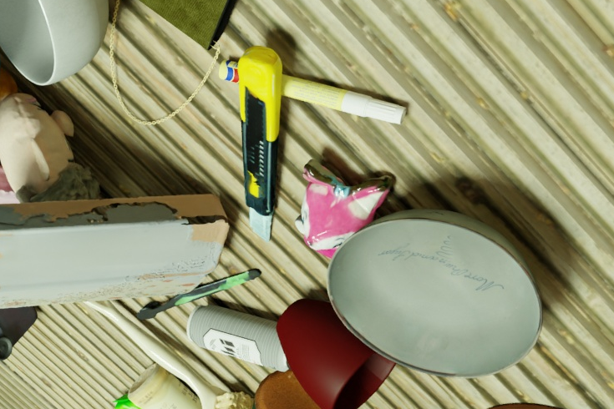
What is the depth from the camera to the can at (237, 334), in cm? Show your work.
Opposite edges: (186, 327), (285, 357)
True span across the line of sight ≈ 9.9 cm
Span in the image = √((285 − 186)² + (357 − 327)²) = 103 px
Focal length ≈ 770 px
Depth = focal length × true span ÷ span in the image = 770 × 9.9 ÷ 103 = 74.0 cm
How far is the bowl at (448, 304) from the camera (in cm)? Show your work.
Opposite edges: (328, 296), (539, 296)
True span across the line of sight ≈ 15.0 cm
Span in the image = 539 − 328 = 211 px
Depth = focal length × true span ÷ span in the image = 770 × 15.0 ÷ 211 = 54.7 cm
